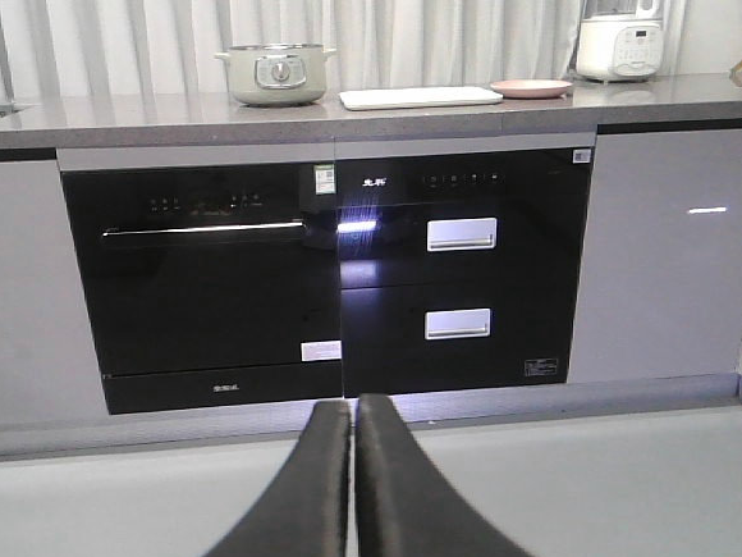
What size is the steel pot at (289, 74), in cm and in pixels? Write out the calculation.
Actual span: about 24.1 cm
Opposite edges: (227, 74), (325, 74)
Span in the image = 325 - 227 = 98 px
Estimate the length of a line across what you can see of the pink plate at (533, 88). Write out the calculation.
Actual span: about 17.9 cm
Opposite edges: (493, 88), (568, 88)
Span in the image = 568 - 493 = 75 px
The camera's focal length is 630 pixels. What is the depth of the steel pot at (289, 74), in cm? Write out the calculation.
Depth = focal length * actual span / span in the image = 630 * 24.1 / 98 = 154.9 cm
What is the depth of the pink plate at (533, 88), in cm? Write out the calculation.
Depth = focal length * actual span / span in the image = 630 * 17.9 / 75 = 150.4 cm
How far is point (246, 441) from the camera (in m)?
1.661
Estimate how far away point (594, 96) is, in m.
1.551
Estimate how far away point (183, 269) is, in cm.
146.3
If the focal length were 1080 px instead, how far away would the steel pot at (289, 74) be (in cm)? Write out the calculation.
Depth = focal length * actual span / span in the image = 1080 * 24.1 / 98 = 265.6 cm
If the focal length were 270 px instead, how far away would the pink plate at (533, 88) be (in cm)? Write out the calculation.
Depth = focal length * actual span / span in the image = 270 * 17.9 / 75 = 64.4 cm
